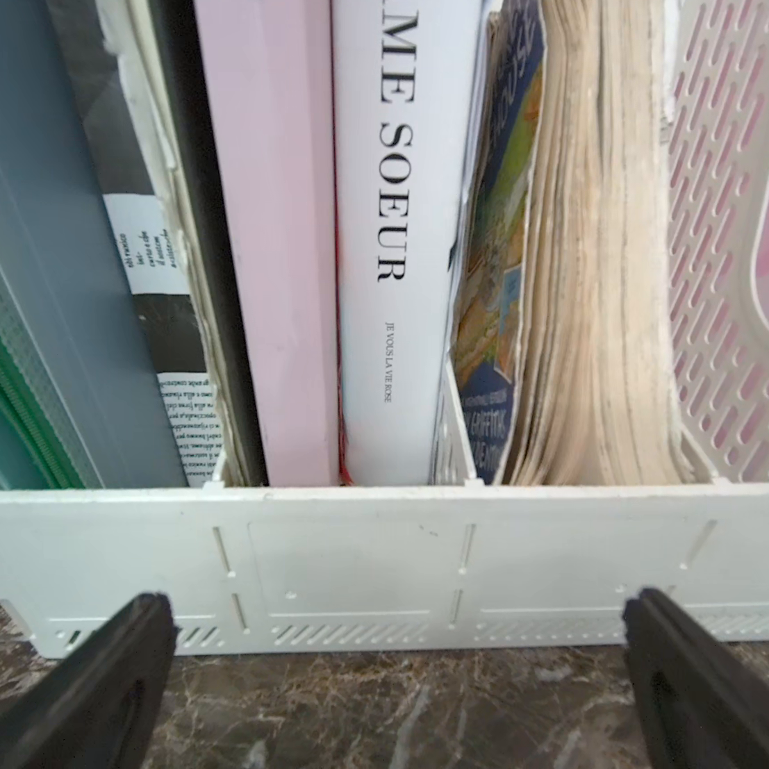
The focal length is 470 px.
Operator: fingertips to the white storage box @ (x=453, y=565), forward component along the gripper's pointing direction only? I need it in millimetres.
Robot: Looks like 51 millimetres.
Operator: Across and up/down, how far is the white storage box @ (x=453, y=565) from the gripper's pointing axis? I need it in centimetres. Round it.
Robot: It's 2 centimetres right and 4 centimetres down.
